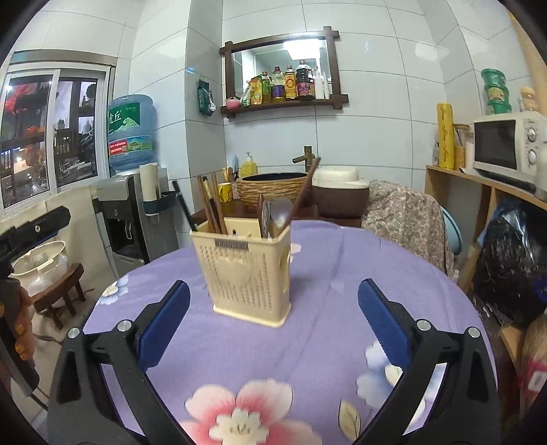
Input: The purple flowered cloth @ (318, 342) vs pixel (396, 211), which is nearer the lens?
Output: the purple flowered cloth @ (318, 342)
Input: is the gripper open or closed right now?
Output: the gripper is open, with its two fingers apart.
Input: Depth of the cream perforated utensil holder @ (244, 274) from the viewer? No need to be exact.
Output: 29 cm
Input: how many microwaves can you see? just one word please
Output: one
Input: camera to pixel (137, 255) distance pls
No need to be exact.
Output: 91 cm
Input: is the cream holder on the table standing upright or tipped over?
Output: it's standing upright on the table.
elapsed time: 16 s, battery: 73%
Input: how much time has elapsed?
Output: 16 s have elapsed.
